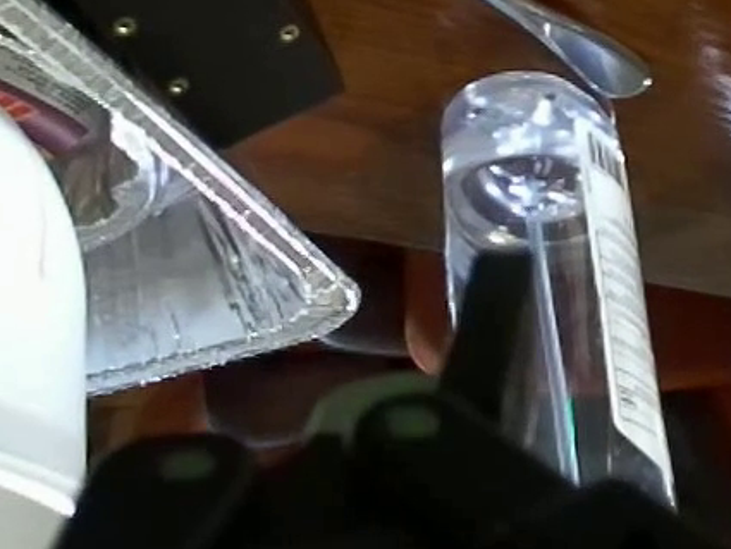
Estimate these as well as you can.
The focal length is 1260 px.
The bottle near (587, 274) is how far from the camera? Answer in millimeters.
427 millimeters.
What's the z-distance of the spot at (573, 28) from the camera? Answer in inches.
17.3 inches.
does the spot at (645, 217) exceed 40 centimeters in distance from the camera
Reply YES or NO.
YES.
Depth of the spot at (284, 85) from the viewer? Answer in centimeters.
38.3 centimeters.
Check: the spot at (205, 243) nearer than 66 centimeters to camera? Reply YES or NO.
YES.
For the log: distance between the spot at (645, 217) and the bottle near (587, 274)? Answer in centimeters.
15.5 centimeters.
